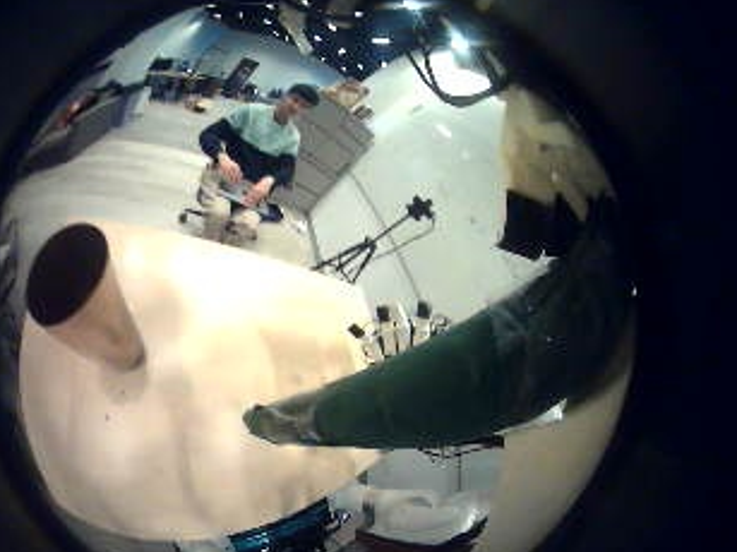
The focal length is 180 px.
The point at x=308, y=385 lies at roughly 0.4 m from the camera.
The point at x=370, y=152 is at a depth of 1.9 m.
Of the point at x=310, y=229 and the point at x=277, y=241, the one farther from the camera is the point at x=310, y=229.
